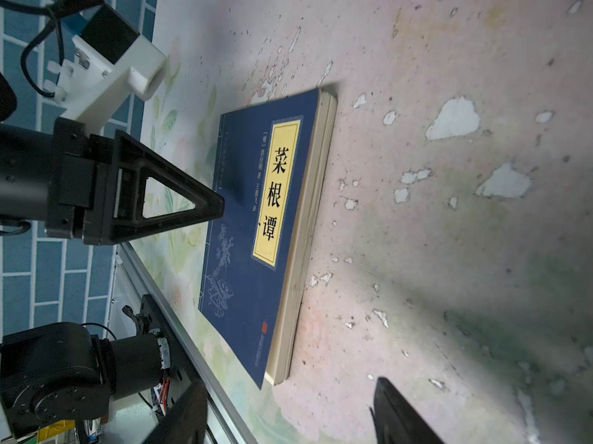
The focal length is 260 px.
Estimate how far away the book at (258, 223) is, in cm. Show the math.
Actual span ≈ 18.6 cm
Endpoints: (235, 354), (280, 99)
Apparent span = sqrt((280 - 235)^2 + (354 - 99)^2) = 259 px
Depth = focal length * actual span / apparent span = 260 * 18.6 / 259 = 18.7 cm
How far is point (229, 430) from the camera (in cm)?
24.6
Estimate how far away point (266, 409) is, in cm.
21.1
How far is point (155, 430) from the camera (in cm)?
7.2
